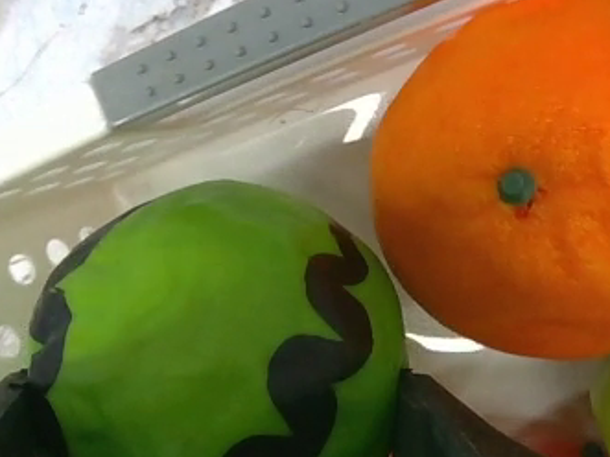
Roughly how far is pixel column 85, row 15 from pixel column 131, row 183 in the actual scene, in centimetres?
~5.3 centimetres
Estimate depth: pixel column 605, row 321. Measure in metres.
~0.139 metres
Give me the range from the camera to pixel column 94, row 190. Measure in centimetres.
~21.8 centimetres
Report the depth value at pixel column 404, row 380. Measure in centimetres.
~13.5 centimetres
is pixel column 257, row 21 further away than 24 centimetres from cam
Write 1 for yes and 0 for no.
0
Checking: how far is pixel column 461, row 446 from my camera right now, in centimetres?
~9.8 centimetres
